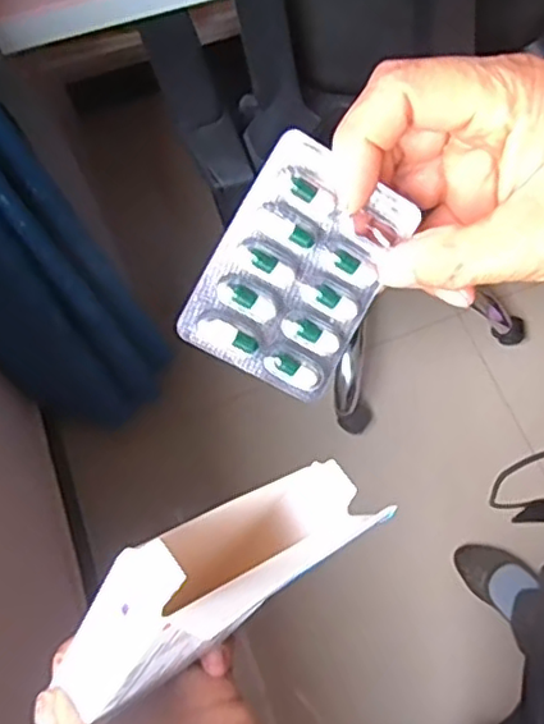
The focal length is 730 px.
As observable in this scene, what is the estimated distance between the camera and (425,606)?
1.22 metres

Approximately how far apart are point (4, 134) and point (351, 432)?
30.07 inches

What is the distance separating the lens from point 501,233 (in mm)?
223

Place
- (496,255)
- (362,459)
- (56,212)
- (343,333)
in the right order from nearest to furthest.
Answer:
(496,255)
(343,333)
(56,212)
(362,459)

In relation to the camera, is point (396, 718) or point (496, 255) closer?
point (496, 255)

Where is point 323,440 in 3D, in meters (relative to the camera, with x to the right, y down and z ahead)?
(0.092, 0.136, 1.278)

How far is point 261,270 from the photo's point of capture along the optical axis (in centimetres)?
24.2

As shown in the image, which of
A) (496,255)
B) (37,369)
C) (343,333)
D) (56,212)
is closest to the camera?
(496,255)

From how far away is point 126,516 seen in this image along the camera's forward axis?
1.31m

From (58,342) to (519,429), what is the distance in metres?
0.82

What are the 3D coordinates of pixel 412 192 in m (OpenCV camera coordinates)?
(0.053, -0.064, 0.265)

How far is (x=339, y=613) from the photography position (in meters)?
1.22

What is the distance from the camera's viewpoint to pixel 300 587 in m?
1.20

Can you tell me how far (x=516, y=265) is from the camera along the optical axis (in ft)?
0.73

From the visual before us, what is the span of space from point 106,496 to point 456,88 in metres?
1.18

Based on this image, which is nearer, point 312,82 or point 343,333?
point 343,333

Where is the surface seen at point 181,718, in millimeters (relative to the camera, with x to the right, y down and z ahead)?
(-39, 155, 330)

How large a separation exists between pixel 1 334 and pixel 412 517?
72.4cm

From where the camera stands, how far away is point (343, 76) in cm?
67.1

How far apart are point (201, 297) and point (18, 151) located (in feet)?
2.24

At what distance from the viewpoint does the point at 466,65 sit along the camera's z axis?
216 millimetres

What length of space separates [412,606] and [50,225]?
82.7 cm

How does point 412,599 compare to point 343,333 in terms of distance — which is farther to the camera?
point 412,599
